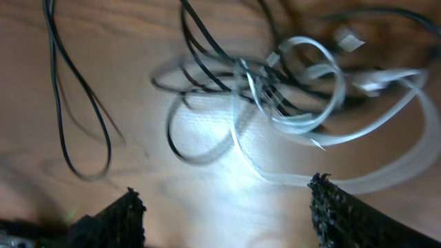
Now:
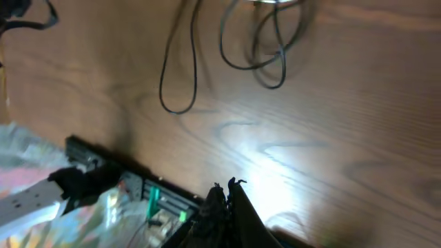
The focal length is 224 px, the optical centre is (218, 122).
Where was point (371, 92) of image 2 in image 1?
[345, 127]
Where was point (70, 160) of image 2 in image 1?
out of view
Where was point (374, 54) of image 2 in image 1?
[344, 80]
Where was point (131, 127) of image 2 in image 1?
[53, 197]
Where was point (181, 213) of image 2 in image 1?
out of view
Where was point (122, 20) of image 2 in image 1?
out of view
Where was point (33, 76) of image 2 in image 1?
out of view
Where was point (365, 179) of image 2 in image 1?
hidden
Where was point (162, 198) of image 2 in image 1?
out of view
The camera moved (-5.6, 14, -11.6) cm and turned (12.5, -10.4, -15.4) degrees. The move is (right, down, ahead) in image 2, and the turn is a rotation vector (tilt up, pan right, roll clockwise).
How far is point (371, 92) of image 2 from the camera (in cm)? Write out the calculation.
In image 1: (345, 127)
Lens distortion: small
With the camera's turn undone = (345, 127) rotated by (-12.5, 10.4, 15.4) degrees = (399, 227)
Shift in y = 227 - 92 = 135 px
Pixels from centre = 227 - 122 = 105 px
Depth = (focal length · move down - pixels from centre · move ahead) / shift = (224 · 14 - 105 · (-11.6)) / 135 = (3136 - (-1218)) / 135 = 4354 / 135 = 32.3 cm
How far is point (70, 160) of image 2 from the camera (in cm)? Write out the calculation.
In image 1: out of view, so can't triangulate
Depth by eye ≈ 64.9 cm
